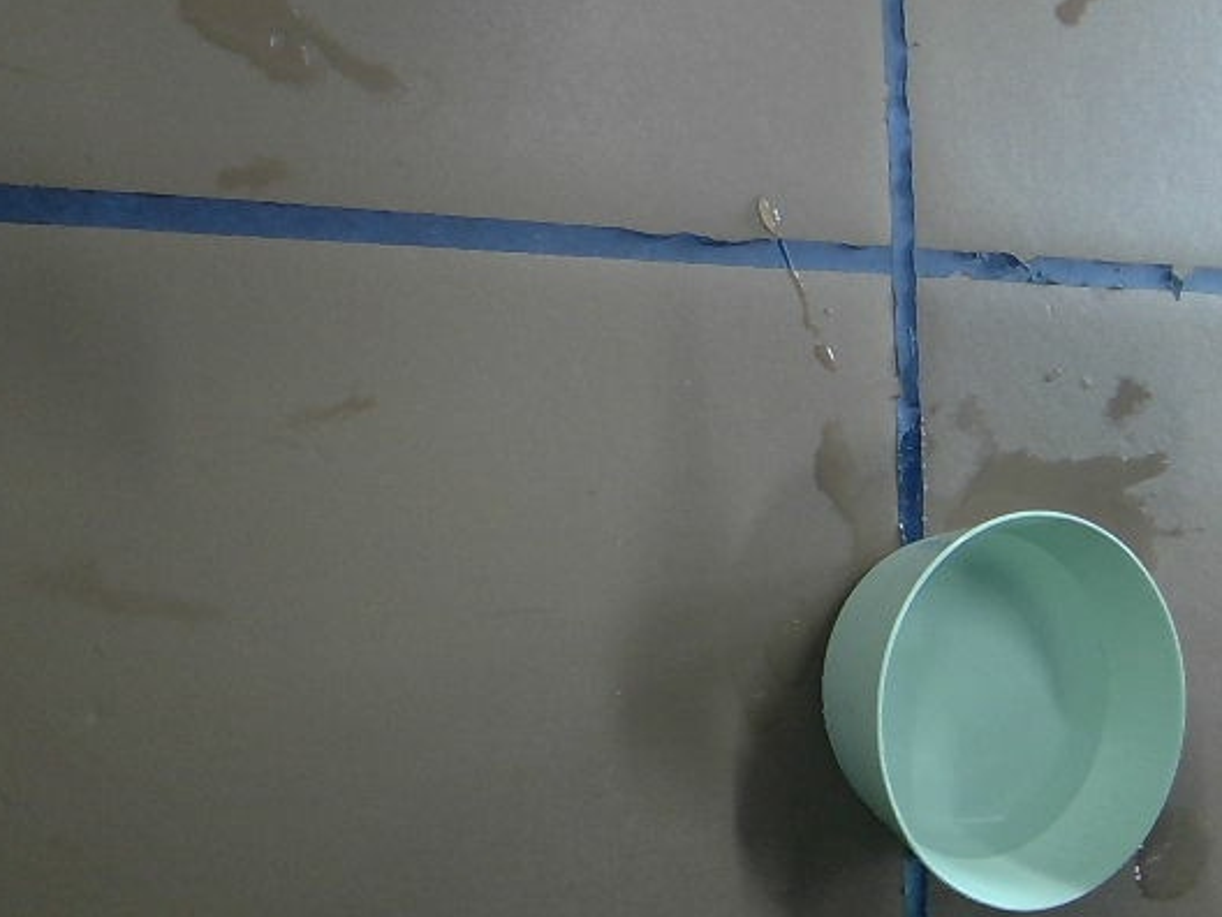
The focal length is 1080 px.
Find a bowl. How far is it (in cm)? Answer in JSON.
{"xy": [864, 681], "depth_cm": 31.8}
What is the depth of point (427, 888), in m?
0.307
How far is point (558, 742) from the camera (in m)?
0.322
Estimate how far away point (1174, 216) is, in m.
0.412
